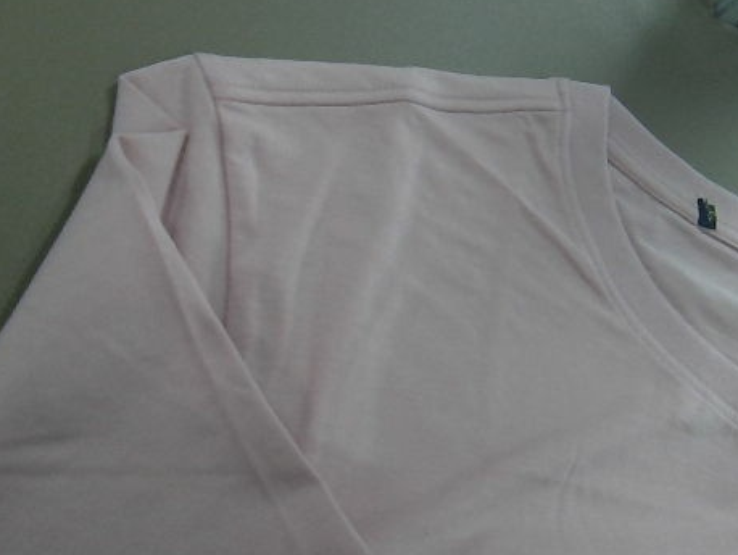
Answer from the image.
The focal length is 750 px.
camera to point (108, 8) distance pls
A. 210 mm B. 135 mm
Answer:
A
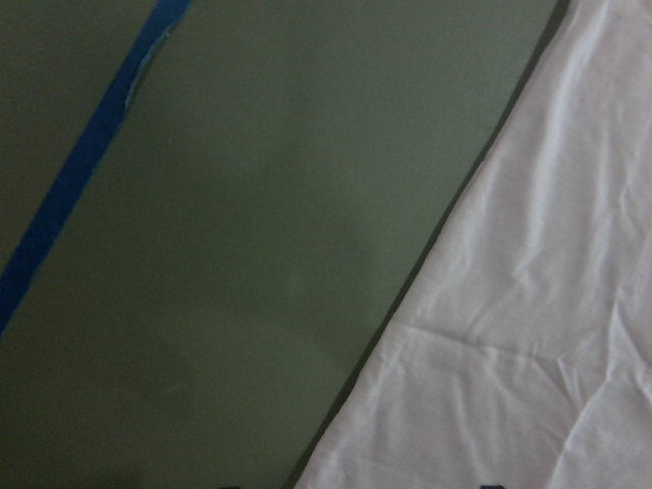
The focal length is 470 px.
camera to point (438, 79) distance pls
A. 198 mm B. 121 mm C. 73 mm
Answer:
A
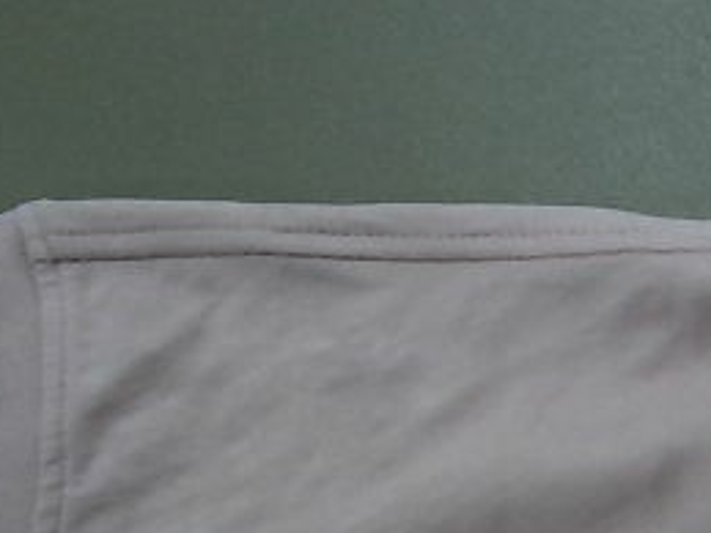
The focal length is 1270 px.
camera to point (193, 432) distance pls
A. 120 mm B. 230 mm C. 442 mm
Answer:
B
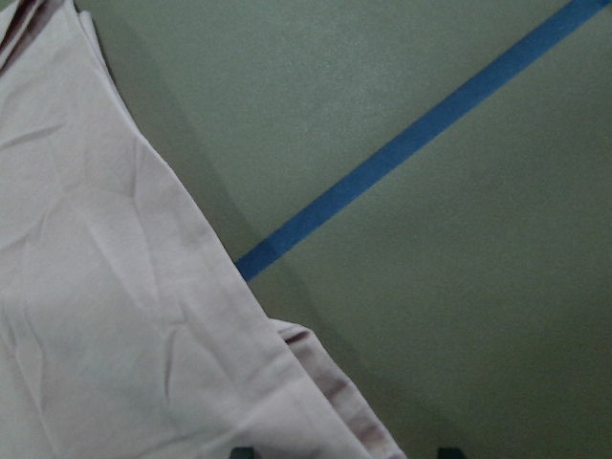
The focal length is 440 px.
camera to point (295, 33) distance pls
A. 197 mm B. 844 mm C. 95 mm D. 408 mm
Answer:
A
